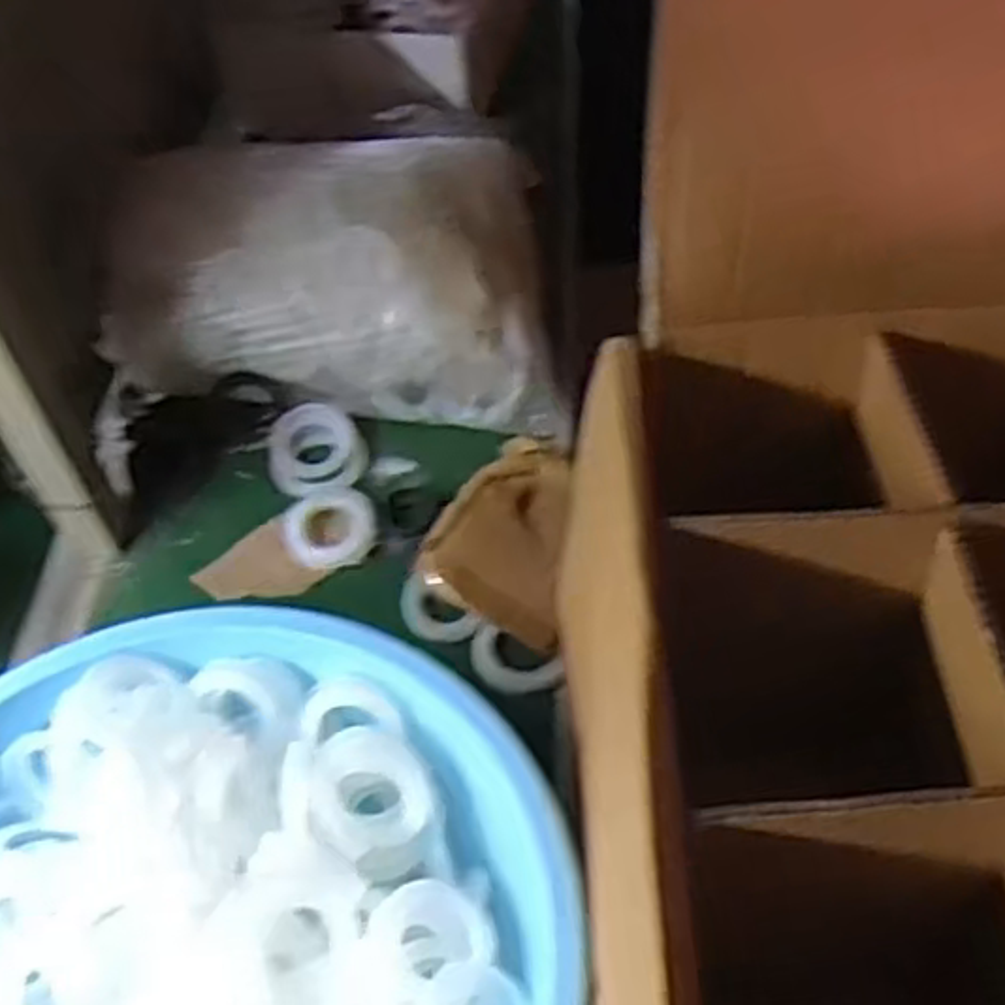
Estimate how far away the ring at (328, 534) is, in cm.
83.5
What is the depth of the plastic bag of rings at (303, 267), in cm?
89.6
